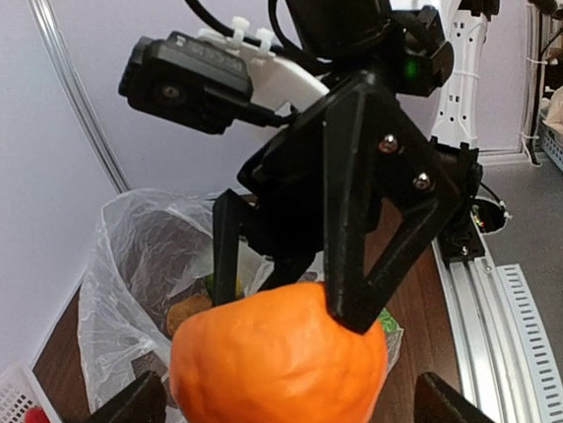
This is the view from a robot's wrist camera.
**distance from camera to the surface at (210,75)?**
~11.9 cm

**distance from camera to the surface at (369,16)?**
~16.4 cm

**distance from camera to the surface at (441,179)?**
~11.6 cm

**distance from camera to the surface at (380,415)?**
~30.7 cm

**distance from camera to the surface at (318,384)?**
~7.5 cm

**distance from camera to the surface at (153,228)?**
~33.6 cm

